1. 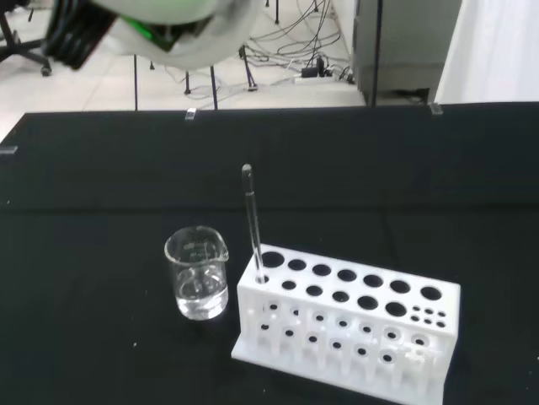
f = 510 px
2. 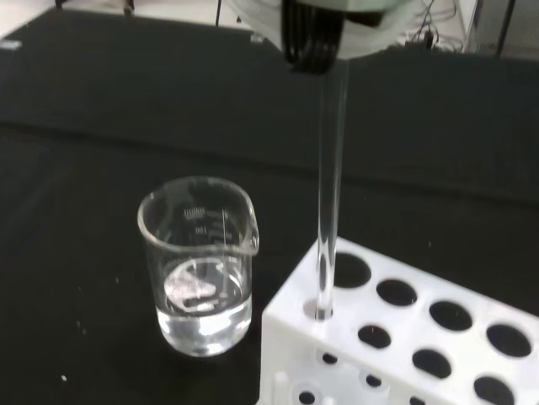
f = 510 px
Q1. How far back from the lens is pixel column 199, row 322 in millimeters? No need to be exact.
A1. About 324 mm.

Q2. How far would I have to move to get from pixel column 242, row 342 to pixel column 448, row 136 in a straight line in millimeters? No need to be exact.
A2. About 334 mm.

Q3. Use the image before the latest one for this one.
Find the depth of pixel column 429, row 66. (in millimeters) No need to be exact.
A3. About 2429 mm.

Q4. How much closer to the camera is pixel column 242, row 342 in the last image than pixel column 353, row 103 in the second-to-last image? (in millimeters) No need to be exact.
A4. 2333 mm.

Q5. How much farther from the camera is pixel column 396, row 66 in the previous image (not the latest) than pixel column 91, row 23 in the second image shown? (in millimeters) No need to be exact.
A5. 1653 mm.

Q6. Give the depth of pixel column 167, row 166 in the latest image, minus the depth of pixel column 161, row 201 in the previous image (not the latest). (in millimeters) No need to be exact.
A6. -323 mm.

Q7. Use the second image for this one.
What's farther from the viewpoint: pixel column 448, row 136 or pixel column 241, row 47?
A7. Pixel column 241, row 47.

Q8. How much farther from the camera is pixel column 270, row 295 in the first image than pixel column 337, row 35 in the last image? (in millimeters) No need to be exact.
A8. 412 mm.

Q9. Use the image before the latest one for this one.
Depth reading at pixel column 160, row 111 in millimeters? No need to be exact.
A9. About 1069 mm.

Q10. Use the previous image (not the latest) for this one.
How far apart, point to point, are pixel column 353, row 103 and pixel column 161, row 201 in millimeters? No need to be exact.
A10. About 2020 mm.

